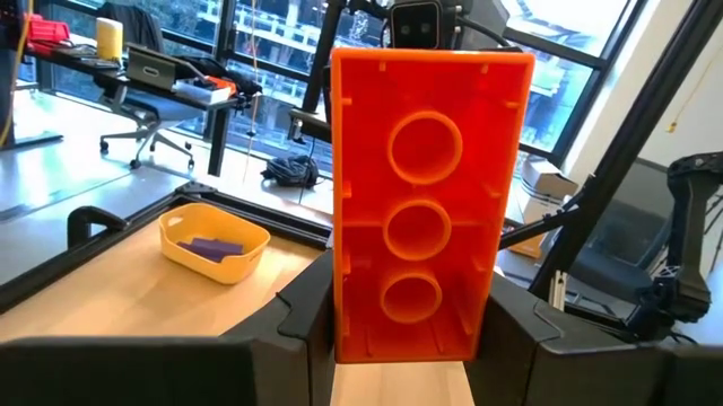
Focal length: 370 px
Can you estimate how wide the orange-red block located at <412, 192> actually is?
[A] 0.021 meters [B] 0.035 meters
[B] 0.035 meters
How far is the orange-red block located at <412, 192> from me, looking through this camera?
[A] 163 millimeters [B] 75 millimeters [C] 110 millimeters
[B] 75 millimeters
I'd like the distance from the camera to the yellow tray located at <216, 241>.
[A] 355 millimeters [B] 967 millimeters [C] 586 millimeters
[C] 586 millimeters
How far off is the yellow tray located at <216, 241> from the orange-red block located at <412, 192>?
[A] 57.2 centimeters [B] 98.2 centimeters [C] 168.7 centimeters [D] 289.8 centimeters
[A] 57.2 centimeters
